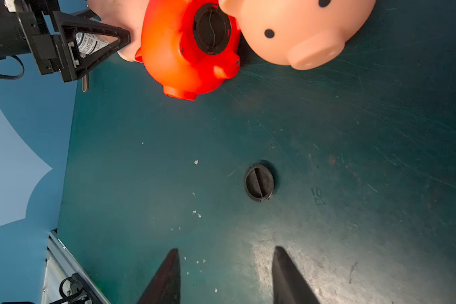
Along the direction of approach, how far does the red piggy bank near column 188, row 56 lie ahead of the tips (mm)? Looks like 171 millimeters.
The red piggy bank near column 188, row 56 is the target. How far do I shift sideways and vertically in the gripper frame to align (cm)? The gripper should go 3.4 centimeters left and 5.4 centimeters up.
